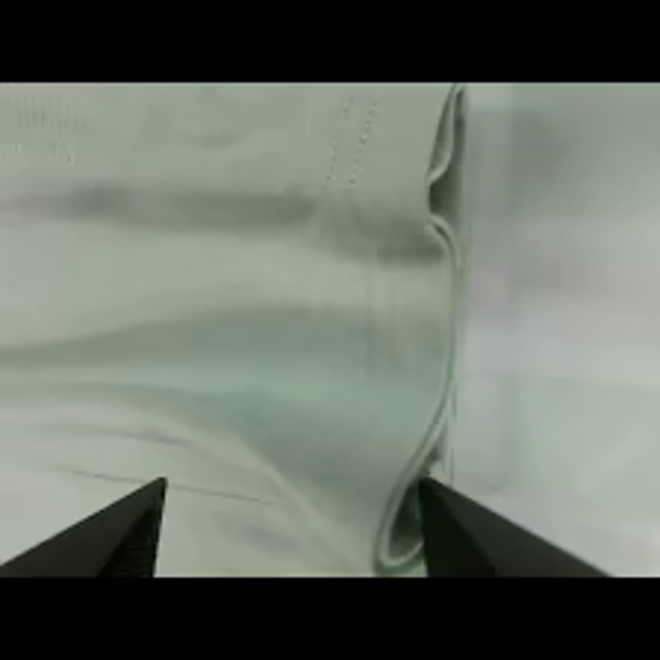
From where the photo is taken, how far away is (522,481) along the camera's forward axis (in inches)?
8.03

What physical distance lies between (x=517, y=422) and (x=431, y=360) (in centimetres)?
3.0

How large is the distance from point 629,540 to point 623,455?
2.9 cm

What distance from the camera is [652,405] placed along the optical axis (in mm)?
175

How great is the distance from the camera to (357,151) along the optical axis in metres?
0.181

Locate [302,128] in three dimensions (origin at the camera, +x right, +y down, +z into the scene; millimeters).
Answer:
(4, -65, 185)

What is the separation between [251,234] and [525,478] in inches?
4.39

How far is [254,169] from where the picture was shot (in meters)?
0.198

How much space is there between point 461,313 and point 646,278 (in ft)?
0.151

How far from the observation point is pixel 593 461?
0.190m

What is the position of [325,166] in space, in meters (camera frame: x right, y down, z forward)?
(0.011, -0.055, 0.187)

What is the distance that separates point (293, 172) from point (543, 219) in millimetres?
69

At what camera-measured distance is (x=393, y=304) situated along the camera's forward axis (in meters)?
0.197

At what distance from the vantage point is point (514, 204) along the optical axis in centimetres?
16.8

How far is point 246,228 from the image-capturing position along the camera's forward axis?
8.23 inches

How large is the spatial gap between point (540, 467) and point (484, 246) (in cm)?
6.9

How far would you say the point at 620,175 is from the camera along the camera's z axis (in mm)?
155

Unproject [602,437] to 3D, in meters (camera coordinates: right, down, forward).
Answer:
(0.086, 0.019, 0.185)
